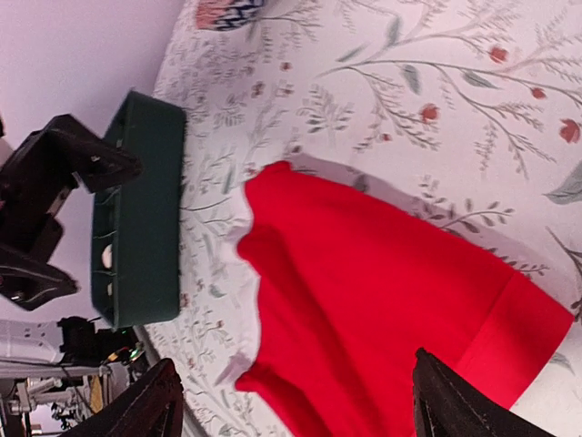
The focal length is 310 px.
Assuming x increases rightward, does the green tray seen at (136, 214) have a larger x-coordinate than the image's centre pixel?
no
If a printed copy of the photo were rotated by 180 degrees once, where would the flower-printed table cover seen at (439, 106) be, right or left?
left
